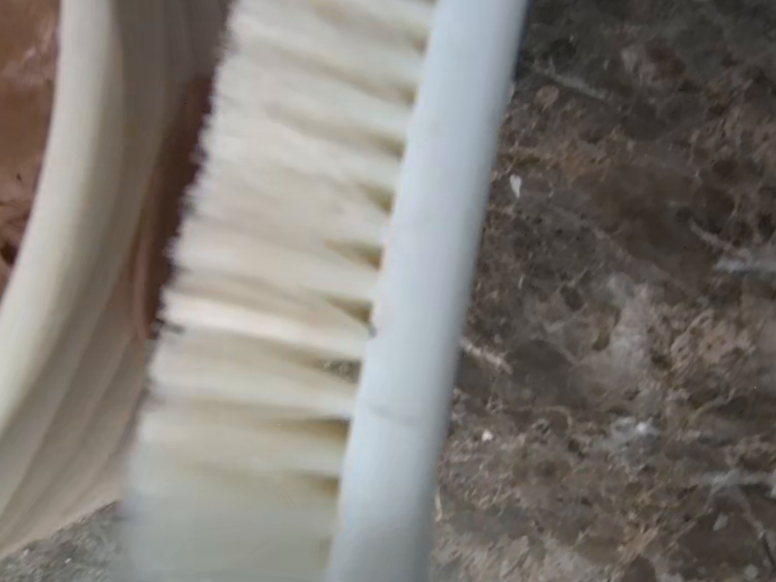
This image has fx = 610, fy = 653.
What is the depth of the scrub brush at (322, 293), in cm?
7.1
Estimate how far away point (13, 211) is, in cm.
14.9
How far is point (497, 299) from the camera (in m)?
0.248
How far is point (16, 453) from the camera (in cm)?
9.5
